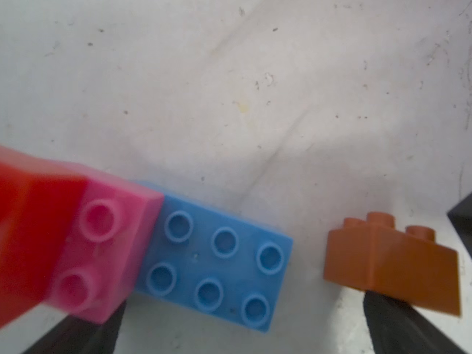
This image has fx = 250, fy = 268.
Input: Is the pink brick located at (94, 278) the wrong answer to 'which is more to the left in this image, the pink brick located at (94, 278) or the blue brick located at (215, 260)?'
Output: no
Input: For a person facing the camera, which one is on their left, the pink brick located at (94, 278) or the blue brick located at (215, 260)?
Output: the blue brick
